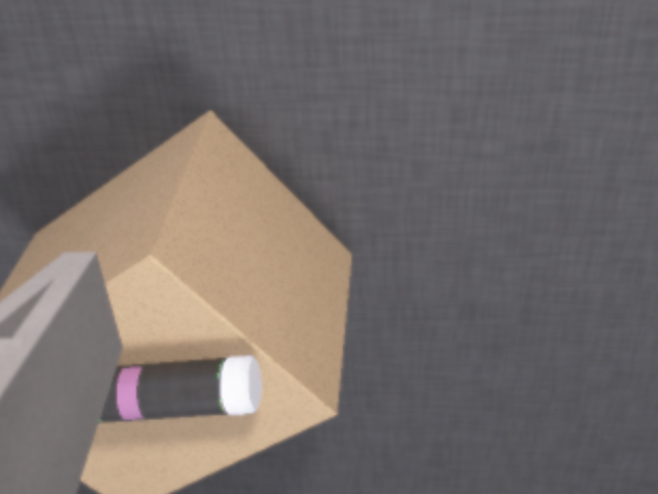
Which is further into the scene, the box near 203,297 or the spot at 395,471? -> the spot at 395,471
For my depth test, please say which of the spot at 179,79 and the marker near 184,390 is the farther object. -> the spot at 179,79
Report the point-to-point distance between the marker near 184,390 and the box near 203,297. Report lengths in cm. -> about 2.9 cm
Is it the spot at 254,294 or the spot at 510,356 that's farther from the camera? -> the spot at 510,356
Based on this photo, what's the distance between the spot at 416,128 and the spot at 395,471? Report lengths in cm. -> about 21.9 cm
